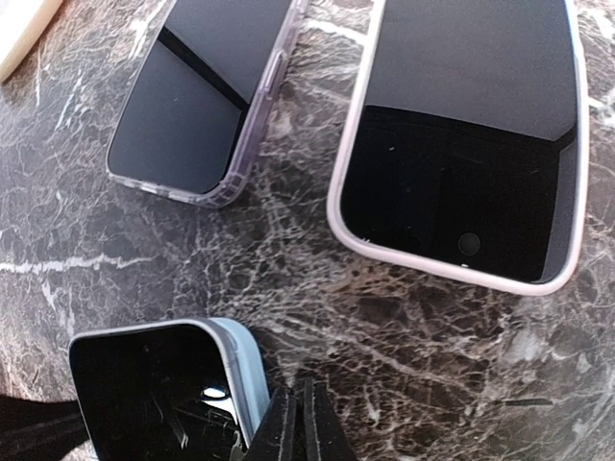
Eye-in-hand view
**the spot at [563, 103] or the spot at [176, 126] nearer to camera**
The spot at [563, 103] is closer to the camera.

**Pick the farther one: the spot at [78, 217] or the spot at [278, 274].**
The spot at [78, 217].

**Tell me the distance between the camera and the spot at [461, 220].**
Approximately 8.0 cm.

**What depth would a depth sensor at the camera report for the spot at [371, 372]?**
Roughly 9.3 cm from the viewpoint.

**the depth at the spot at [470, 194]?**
That's 8.0 cm.

